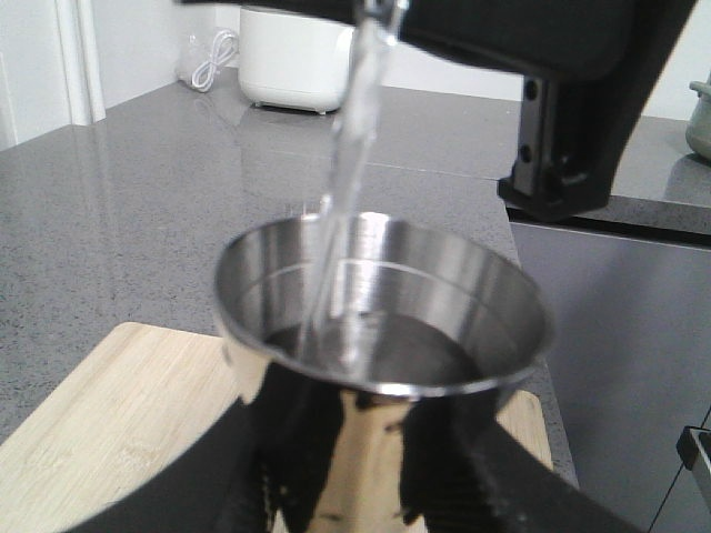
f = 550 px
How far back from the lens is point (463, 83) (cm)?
Somewhere near 128.6 cm.
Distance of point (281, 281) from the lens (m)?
I'd estimate 0.110 m.
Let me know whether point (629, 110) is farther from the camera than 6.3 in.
no
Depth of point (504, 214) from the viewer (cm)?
Estimated at 65.5 cm.
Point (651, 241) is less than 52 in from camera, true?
yes
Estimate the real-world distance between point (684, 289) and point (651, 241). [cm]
Close to 9.4 cm.
